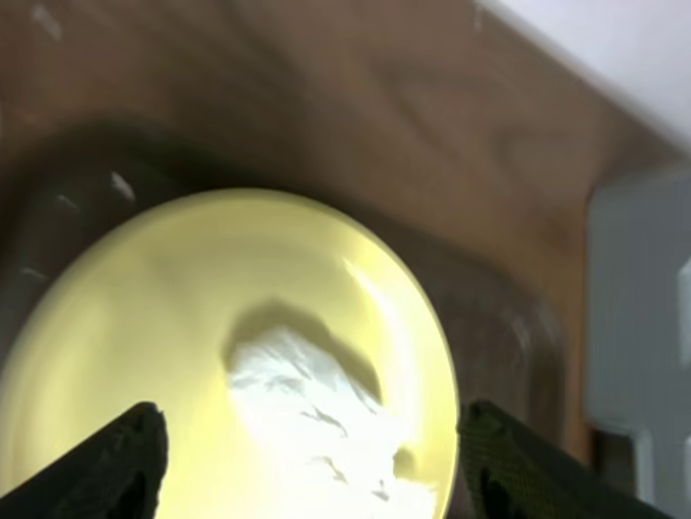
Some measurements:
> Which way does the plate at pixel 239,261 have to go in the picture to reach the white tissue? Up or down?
down
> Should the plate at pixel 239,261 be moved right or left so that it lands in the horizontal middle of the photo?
right
